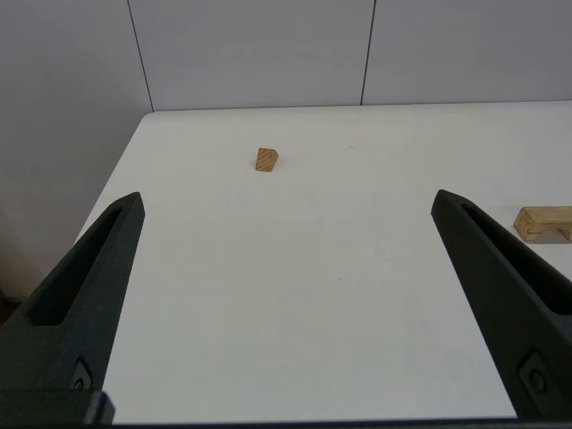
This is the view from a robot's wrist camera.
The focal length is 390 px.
The distance between the lens and point (194, 163) is 0.586 meters.
Between point (17, 300) and point (461, 170), the one that lies farther from the camera is point (17, 300).
In the comparison between point (410, 33) and point (143, 255), the closer to the camera is point (143, 255).
The picture puts point (312, 145) at a depth of 0.629 meters.
Along the camera's viewing axis, point (422, 193) is 0.533 meters out.
